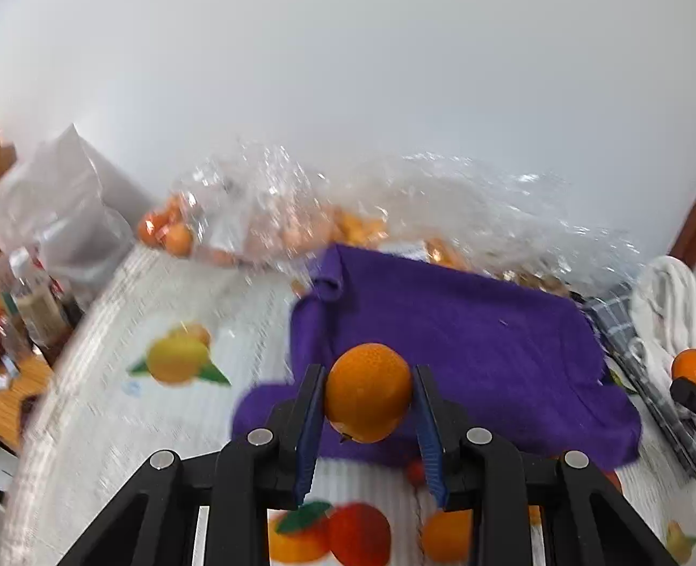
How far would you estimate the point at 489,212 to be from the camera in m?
0.39

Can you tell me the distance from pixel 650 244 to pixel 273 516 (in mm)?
768

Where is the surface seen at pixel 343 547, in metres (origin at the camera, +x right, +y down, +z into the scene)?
(-0.005, 0.163, 0.156)

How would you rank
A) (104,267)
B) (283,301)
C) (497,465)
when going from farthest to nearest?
(104,267), (283,301), (497,465)

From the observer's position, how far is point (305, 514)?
170mm

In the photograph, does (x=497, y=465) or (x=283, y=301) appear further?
(x=283, y=301)

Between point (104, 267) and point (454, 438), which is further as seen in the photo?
point (104, 267)

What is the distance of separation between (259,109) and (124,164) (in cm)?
24.4

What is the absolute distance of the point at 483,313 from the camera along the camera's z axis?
14.10 inches

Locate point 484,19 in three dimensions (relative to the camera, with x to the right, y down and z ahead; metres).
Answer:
(0.164, -0.333, 0.288)

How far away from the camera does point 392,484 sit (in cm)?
19.7

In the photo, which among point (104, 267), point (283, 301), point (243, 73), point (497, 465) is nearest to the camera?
point (497, 465)

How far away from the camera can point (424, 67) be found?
0.34m

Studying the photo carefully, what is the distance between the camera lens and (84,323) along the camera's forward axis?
23.6 cm

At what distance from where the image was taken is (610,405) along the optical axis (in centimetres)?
25.2

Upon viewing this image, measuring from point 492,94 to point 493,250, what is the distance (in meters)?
0.21

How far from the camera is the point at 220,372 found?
0.793 feet

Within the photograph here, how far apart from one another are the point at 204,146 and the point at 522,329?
47.5cm

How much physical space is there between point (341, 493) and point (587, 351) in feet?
1.04

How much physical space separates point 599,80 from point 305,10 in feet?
1.37

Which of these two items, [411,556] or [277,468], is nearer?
[277,468]

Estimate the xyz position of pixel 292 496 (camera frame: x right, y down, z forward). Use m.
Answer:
(-0.014, 0.049, 0.065)

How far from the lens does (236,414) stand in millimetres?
193
